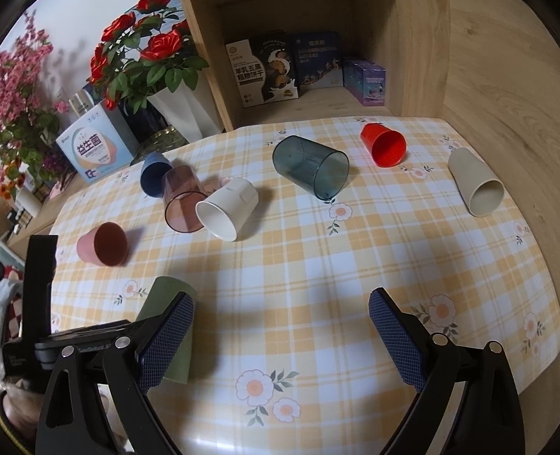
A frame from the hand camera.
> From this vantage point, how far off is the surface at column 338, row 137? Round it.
0.41 m from the camera.
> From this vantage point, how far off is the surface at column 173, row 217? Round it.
0.29 m from the camera.
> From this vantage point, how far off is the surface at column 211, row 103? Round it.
0.46 m from the camera.
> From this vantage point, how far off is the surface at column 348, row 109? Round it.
0.53 m from the camera.
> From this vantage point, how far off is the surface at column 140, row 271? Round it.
0.29 m from the camera.
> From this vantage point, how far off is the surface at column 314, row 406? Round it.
0.16 m from the camera.
